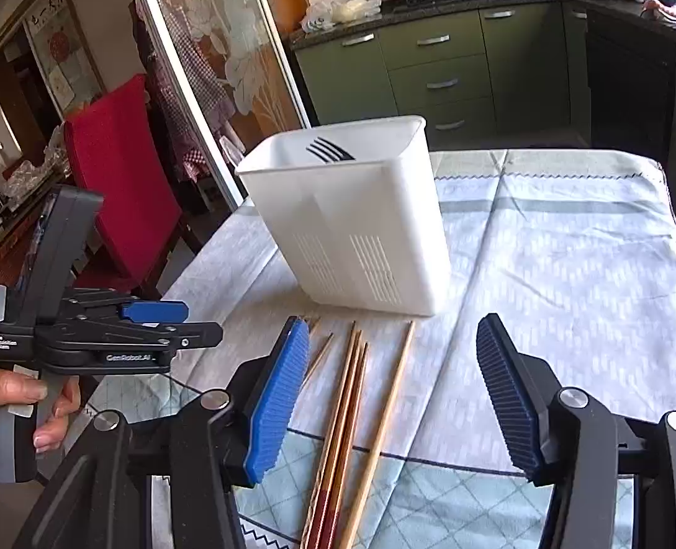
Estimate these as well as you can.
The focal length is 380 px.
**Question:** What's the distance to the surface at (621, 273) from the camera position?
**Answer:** 26.9 centimeters

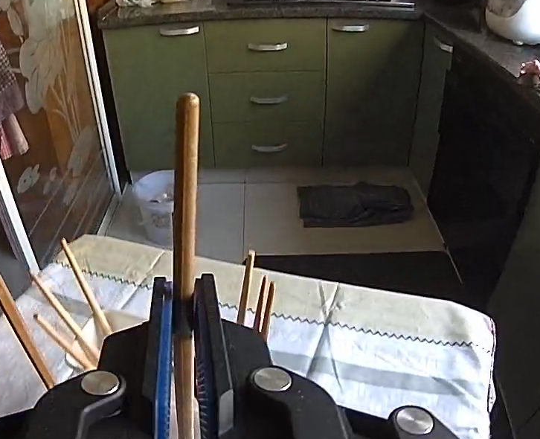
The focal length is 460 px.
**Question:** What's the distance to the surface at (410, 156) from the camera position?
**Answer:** 194.8 centimeters

